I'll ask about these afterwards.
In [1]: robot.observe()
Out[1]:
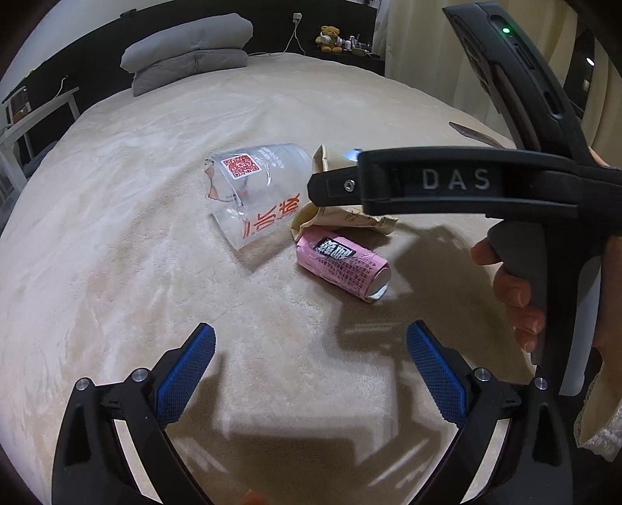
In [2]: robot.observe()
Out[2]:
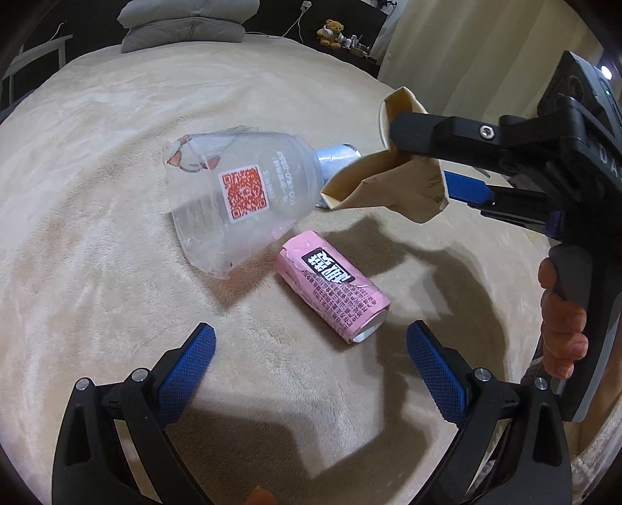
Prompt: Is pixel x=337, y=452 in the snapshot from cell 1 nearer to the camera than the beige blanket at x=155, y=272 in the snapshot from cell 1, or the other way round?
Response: The nearer one is pixel x=337, y=452 in the snapshot from cell 1.

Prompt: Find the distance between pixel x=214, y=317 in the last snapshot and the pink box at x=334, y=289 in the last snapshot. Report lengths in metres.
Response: I'd say 0.061 m.

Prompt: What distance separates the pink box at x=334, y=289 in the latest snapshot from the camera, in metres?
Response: Somewhere near 0.111 m.

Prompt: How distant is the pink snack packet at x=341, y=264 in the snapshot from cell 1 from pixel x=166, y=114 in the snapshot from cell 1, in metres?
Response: Estimated: 0.539 m.

